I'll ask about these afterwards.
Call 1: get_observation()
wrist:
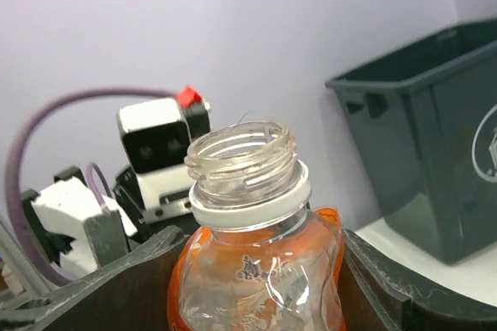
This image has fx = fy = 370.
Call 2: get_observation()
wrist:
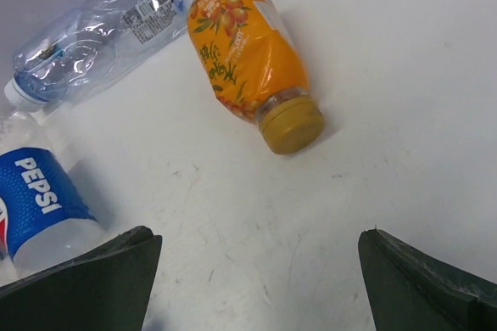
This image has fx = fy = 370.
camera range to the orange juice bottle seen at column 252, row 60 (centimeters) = 22.7
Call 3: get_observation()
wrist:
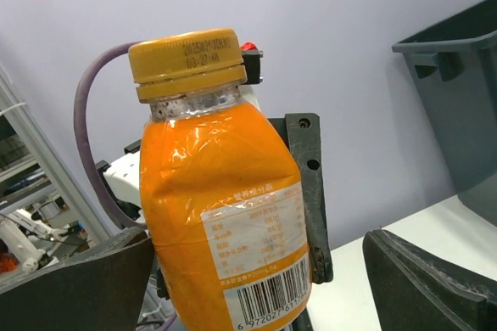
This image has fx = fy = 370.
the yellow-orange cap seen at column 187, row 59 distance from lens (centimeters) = 12.0
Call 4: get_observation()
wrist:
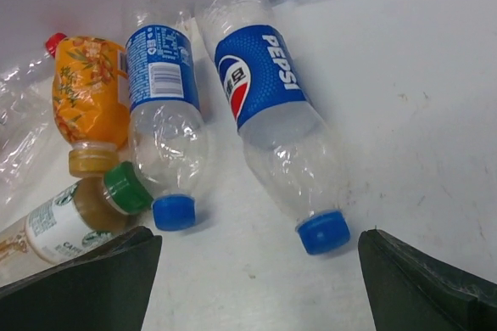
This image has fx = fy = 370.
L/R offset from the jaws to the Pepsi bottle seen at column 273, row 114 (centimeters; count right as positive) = +0.9
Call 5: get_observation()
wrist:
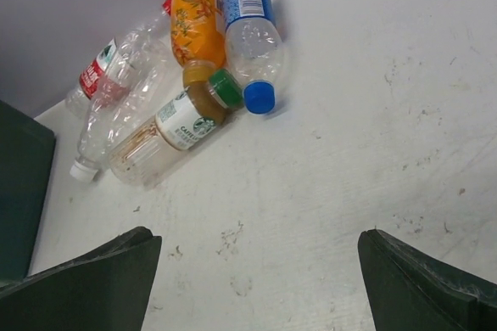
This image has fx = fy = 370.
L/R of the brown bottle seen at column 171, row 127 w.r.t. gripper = left
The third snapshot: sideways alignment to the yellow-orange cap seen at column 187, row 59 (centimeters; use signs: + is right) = -2.2
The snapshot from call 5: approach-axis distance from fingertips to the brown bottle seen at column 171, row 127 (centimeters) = 21.9
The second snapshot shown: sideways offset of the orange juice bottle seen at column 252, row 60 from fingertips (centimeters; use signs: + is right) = -0.5
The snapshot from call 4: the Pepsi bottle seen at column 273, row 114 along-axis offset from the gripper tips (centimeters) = 11.2
